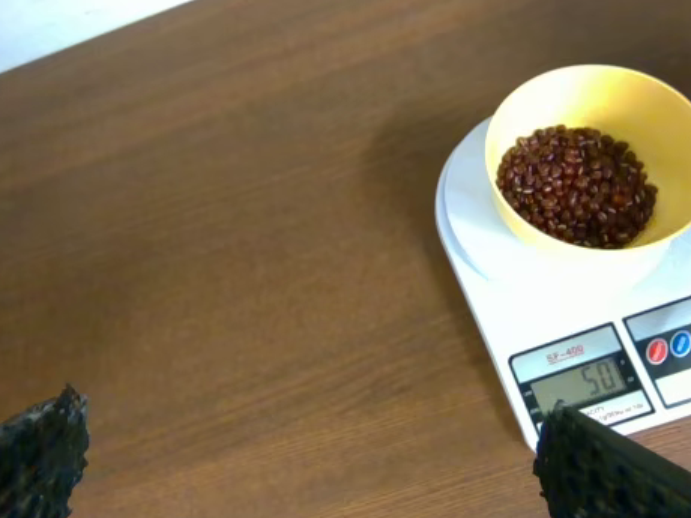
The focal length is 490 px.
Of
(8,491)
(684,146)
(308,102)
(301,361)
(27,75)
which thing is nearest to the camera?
(8,491)

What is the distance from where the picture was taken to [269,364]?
345 mm

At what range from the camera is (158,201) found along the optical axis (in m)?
0.405

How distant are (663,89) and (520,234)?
4.53 inches

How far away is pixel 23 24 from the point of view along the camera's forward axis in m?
0.451

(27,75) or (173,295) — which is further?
(27,75)

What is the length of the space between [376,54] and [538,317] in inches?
10.38

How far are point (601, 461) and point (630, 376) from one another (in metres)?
0.254

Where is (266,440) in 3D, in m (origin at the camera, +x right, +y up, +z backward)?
(-0.054, -0.123, -0.327)

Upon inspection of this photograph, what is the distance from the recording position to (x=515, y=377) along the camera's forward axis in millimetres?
303

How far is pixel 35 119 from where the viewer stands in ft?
1.497

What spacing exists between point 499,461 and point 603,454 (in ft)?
0.819

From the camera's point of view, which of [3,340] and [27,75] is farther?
[27,75]

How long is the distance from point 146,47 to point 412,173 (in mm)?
299

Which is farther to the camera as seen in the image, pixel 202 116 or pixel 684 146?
pixel 202 116

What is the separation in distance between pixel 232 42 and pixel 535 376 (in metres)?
0.388

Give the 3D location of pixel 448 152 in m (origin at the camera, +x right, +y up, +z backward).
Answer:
(0.080, 0.084, -0.386)

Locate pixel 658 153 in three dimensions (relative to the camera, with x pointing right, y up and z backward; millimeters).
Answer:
(190, 64, -303)

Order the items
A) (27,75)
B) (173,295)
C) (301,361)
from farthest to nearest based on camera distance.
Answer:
(27,75), (173,295), (301,361)

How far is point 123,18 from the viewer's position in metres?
0.478

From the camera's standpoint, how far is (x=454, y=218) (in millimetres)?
328

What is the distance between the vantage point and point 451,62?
415 millimetres

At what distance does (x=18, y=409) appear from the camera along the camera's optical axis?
0.356 m
